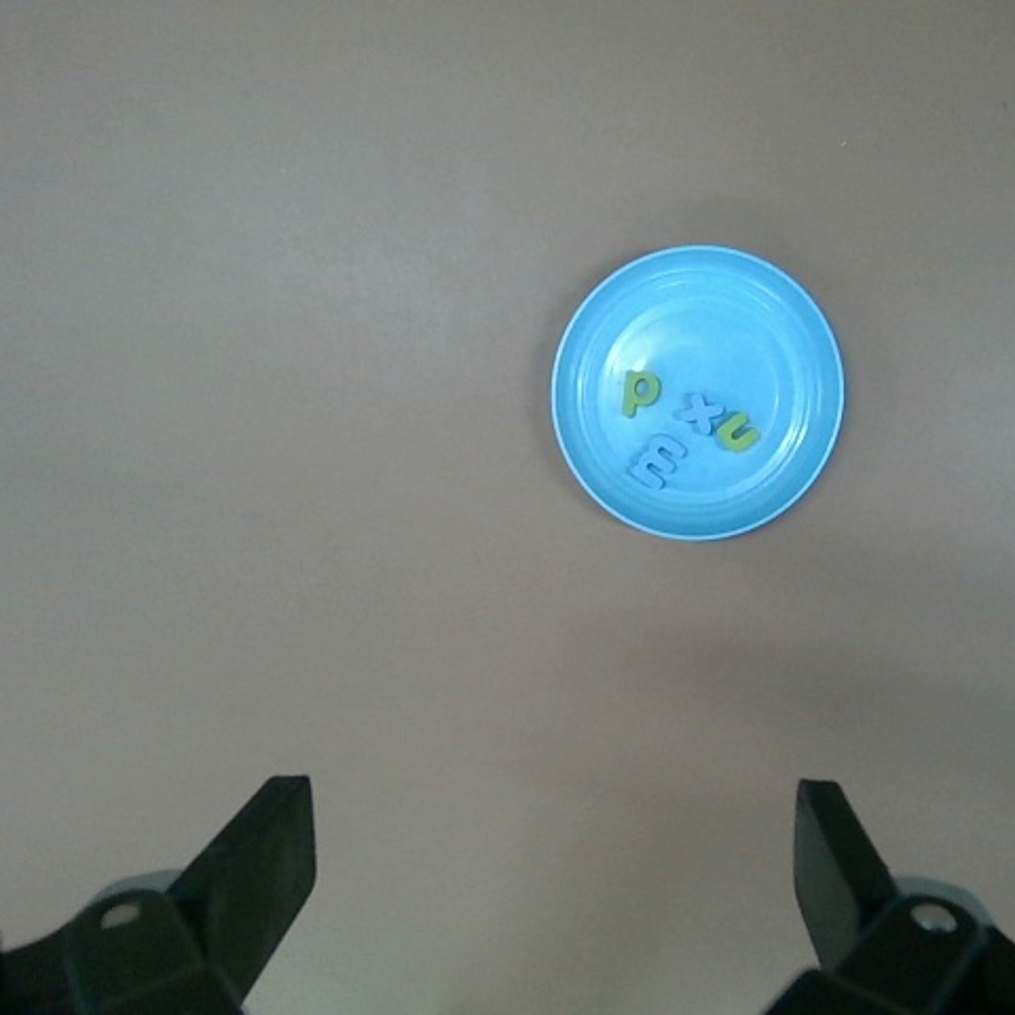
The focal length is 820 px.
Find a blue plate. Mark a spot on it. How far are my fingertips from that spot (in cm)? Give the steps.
Where the fingertips would meet: pixel (553, 826), depth ≈ 16.4 cm
Blue plate: pixel (698, 368), depth ≈ 57.4 cm
Ahead = object depth - fingertip depth = 57.4 - 16.4 = 41.0 cm
Right of the fingertips ≈ 7.6 cm
Down from the fingertips ≈ -16.5 cm
Total distance = √(ahead² + right² + down²) = √(41.0² + 7.6² + (-16.5)²) = 44.8 cm
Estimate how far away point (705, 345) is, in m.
0.572
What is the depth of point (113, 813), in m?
0.646
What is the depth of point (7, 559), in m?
0.619
